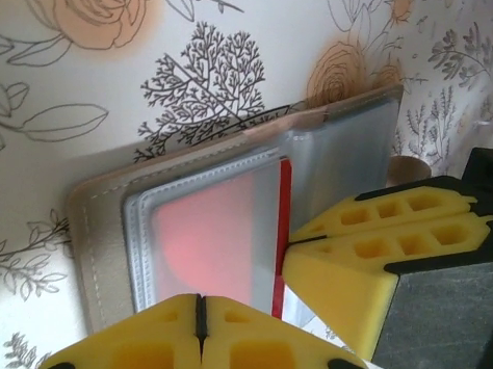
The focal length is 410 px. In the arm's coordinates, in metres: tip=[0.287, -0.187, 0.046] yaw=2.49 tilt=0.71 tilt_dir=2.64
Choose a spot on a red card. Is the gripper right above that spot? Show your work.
Red card: at (214, 241)
Spot straight below the gripper: (143, 270)
Offset right in the image ~ 0.025 m
Offset up in the image ~ 0.000 m
Image right, in the arm's axes = (cos(yaw), sin(yaw)) = (cos(2.49), sin(2.49)) = (-0.795, 0.606)
Image up, in the arm's axes = (-sin(yaw), cos(yaw)) = (-0.606, -0.795)
Move = offset right * image right + offset up * image up = 0.025 * (-0.795, 0.606) + 0.000 * (-0.606, -0.795) = (-0.020, 0.015) m
New position = tip + move = (0.287, -0.187) + (-0.020, 0.015) = (0.267, -0.172) m
Distance to move = sqrt((-0.020)**2 + 0.015**2) = 0.025 m
Lined up (within 0.02 m)? 0.025 >= 0.02, so no
